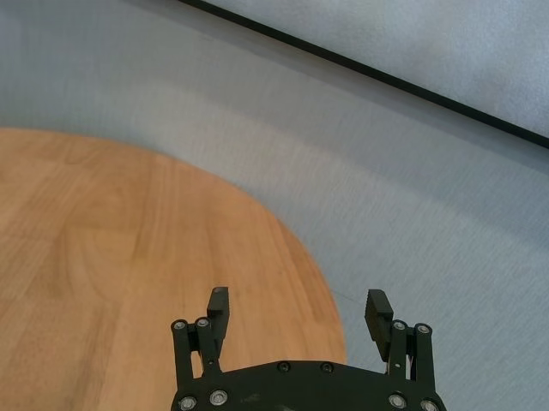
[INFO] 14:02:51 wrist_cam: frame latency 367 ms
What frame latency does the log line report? The log line reports a frame latency of 367 ms.
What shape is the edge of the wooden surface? Curved, like part of a circle.
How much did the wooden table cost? Can't tell from the photo.
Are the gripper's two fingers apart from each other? Yes, they're apart.
Give me the range from the camera to the round table at (x=103, y=239). 36.5 cm
